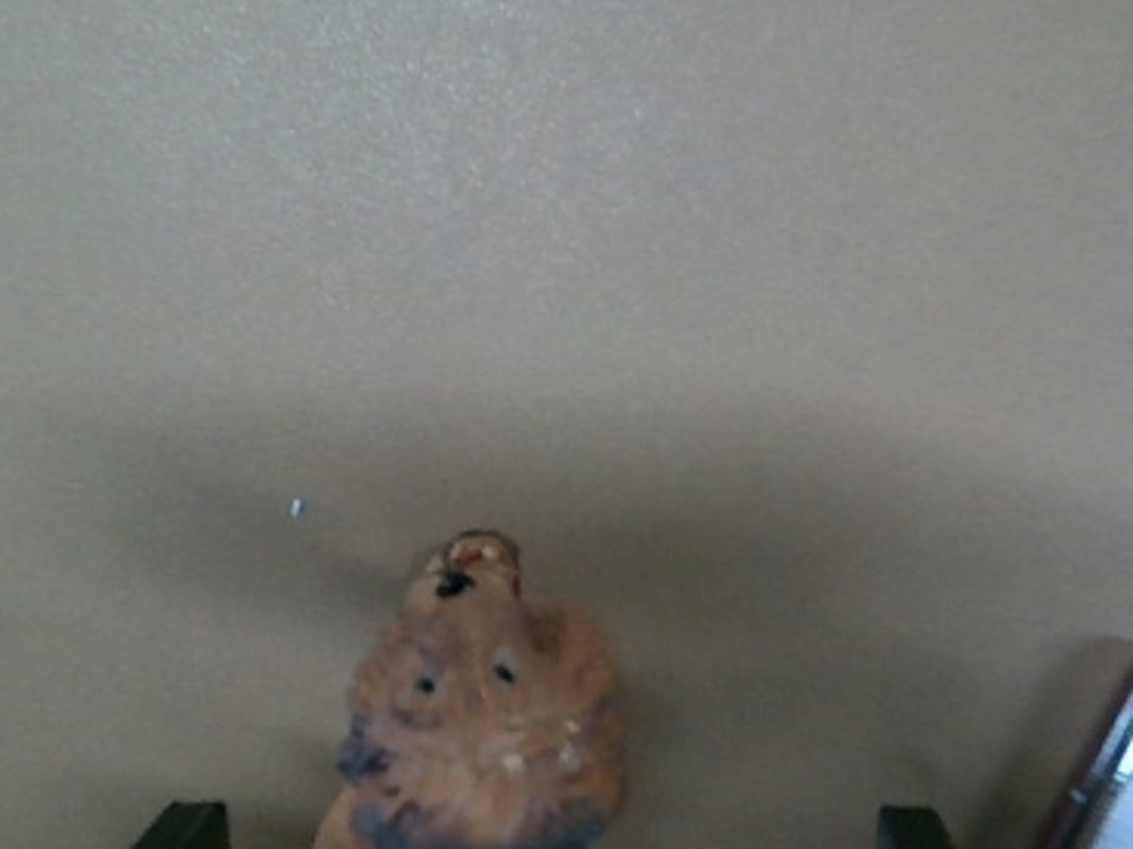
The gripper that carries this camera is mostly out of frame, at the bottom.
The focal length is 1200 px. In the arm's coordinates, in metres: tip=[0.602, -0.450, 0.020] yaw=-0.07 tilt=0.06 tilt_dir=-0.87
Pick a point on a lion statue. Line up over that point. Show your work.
Lion statue: at (452, 794)
Going straight down, the gripper lands at: (555, 842)
Gap right in the picture ~ -0.012 m
Gap up in the picture ~ 0.014 m
Picture right, in the arm's axes = (cos(yaw), sin(yaw)) = (cos(-0.07), sin(-0.07)) = (0.998, -0.070)
Picture up, in the arm's axes = (-sin(yaw), cos(yaw)) = (0.070, 0.998)
Move = gap right * picture right + gap up * picture up = -0.012 * (0.998, -0.070) + 0.014 * (0.070, 0.998) = (-0.011, 0.015) m
Goal = tip + move = (0.602, -0.450) + (-0.011, 0.015) = (0.591, -0.435) m
Distance to move = sqrt((-0.011)**2 + 0.015**2) = 0.019 m
Already lined up (within 0.02 m)? 0.019 < 0.02, so yes
